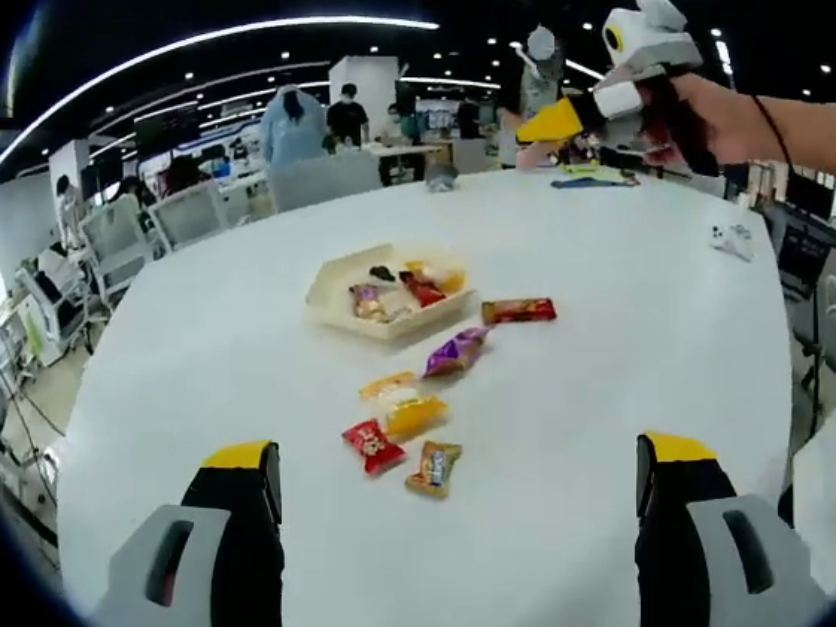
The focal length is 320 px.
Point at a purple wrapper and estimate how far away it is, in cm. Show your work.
Location: (459, 352)
Edge pixels: (427, 378), (489, 329)
Size in the image = √((489 − 427)² + (378 − 329)²) = 79 px
Physical size ≈ 7.3 cm
Depth = focal length × physical size ÷ size in the image = 320 × 7.3 ÷ 79 = 29.6 cm
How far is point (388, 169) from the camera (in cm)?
398.3
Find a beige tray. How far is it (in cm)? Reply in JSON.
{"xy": [330, 300], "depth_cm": 38.3}
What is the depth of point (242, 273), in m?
0.500
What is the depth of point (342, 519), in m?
0.158
